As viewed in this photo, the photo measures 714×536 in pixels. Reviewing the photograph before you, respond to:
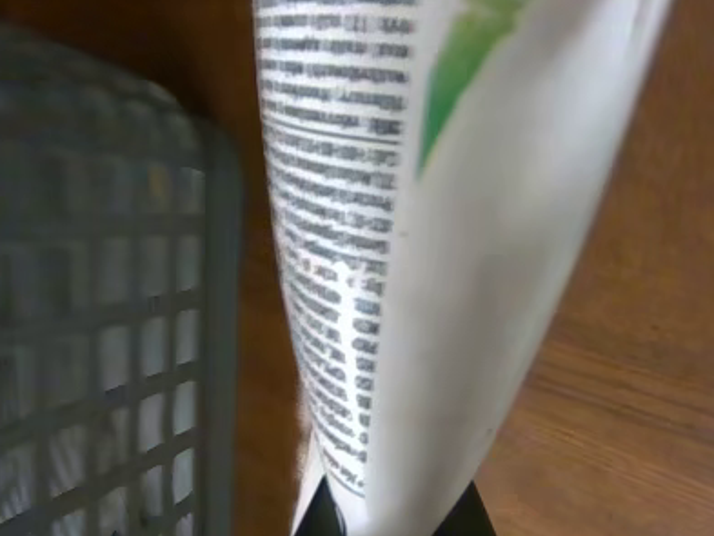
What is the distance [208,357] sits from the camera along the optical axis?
312 mm

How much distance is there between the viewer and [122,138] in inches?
9.78

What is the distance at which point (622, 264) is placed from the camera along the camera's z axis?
233 mm

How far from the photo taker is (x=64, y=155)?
8.71 inches

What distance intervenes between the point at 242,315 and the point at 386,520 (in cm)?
27.7

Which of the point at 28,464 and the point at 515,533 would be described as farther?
the point at 515,533

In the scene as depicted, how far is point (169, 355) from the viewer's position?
0.923 ft

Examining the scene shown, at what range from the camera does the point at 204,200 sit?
11.70 inches

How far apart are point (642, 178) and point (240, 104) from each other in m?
0.212

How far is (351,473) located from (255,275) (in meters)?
0.269

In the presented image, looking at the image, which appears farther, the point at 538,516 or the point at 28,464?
the point at 538,516

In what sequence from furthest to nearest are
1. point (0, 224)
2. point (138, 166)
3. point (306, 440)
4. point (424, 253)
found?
point (306, 440), point (138, 166), point (0, 224), point (424, 253)

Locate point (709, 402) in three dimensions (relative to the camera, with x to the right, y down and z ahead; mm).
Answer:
(136, 52, 219)

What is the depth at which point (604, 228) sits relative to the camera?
0.236 meters

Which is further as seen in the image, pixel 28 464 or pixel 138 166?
pixel 138 166

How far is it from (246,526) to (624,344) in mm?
246

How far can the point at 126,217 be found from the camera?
246mm

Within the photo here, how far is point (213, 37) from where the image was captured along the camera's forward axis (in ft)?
1.115

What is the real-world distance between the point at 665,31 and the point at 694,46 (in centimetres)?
1.2

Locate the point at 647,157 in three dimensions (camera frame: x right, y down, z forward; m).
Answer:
(0.113, -0.043, 0.226)

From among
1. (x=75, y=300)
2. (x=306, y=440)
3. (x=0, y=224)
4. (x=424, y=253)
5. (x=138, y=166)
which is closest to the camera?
(x=424, y=253)

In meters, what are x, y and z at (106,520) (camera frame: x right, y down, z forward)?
(-0.108, 0.109, 0.252)

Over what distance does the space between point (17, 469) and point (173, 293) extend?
98 mm
